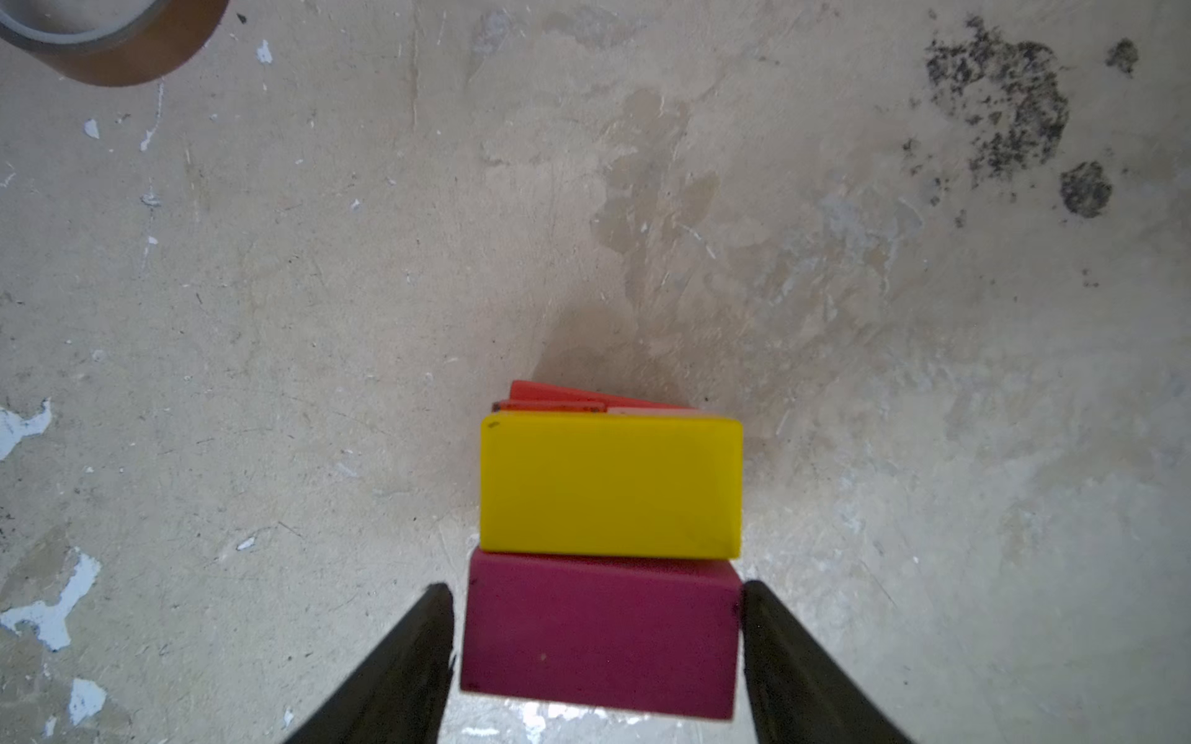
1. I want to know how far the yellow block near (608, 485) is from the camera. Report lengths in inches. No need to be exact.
approximately 4 inches
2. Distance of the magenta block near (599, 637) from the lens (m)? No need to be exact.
approximately 0.09 metres
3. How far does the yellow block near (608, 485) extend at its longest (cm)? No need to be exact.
approximately 6 centimetres
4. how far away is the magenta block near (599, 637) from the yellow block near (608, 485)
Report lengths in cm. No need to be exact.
approximately 3 centimetres
